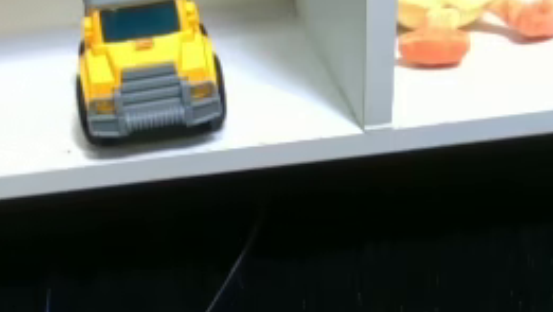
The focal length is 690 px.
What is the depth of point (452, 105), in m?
0.29
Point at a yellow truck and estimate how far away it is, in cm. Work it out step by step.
Pixel: (149, 68)
Opposite edges: (78, 49), (206, 33)
Span in pixels = sqrt((206 - 78)^2 + (49 - 33)^2) = 129 px
Real span ≈ 5.5 cm
Distance from the camera = focal length * real span / span in pixels = 690 * 5.5 / 129 = 29.4 cm
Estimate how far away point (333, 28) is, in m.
0.32
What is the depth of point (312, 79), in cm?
33.5
